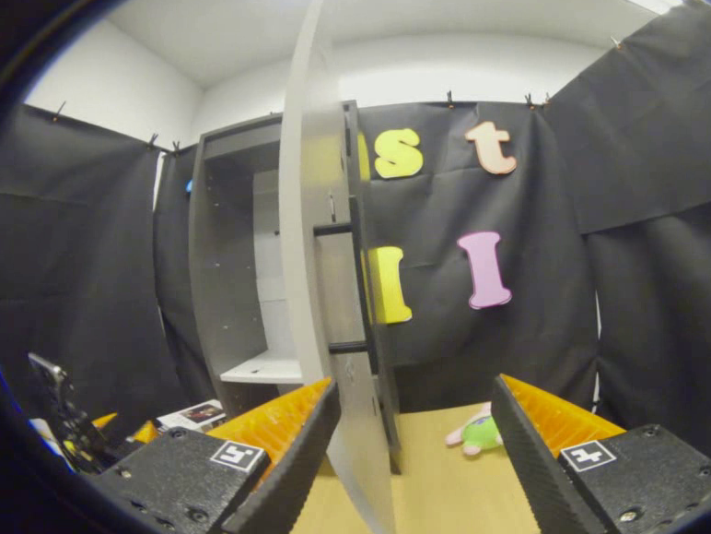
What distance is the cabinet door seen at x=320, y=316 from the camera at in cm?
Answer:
~19.8 cm
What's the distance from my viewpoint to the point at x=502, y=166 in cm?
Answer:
~99.4 cm
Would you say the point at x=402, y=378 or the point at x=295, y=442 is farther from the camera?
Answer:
the point at x=402, y=378
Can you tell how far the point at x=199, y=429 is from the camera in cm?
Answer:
~62.9 cm
